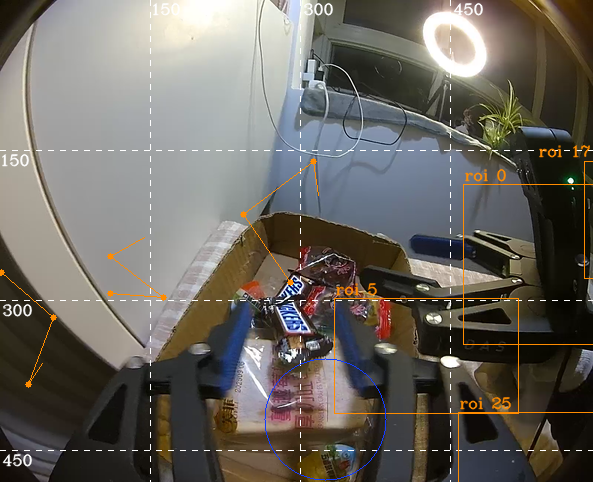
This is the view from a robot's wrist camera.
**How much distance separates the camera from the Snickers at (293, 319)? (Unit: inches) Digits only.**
6.5

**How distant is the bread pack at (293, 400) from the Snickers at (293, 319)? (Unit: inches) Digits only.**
2.4

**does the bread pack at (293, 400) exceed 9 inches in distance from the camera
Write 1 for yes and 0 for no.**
0

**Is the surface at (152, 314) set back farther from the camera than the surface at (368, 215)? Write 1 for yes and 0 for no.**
0

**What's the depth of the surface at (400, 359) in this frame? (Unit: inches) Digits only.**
2.6

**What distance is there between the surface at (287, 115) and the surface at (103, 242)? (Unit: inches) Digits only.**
23.5

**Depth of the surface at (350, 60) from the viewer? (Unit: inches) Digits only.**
38.3

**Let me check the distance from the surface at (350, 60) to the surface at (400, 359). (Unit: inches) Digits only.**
58.2

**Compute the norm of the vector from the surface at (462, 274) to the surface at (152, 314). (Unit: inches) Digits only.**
17.6

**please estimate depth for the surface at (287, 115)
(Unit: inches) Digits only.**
22.7

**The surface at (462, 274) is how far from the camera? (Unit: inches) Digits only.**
12.0

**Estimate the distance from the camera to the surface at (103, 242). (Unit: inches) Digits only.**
5.0

